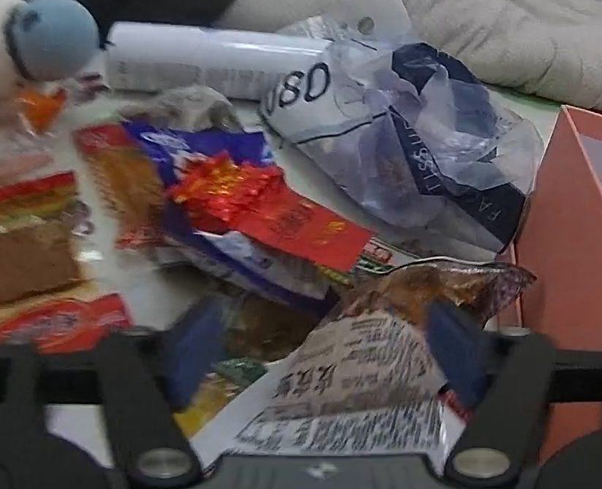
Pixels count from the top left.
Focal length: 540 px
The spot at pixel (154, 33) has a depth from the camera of 414 mm.
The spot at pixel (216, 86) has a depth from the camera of 431 mm.
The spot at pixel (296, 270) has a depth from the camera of 259 mm.
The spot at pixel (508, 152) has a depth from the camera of 317 mm.
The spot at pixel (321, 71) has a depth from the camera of 380 mm.
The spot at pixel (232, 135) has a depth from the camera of 343 mm.
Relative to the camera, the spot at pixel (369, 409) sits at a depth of 189 mm.
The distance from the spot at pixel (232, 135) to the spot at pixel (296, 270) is 126 mm.
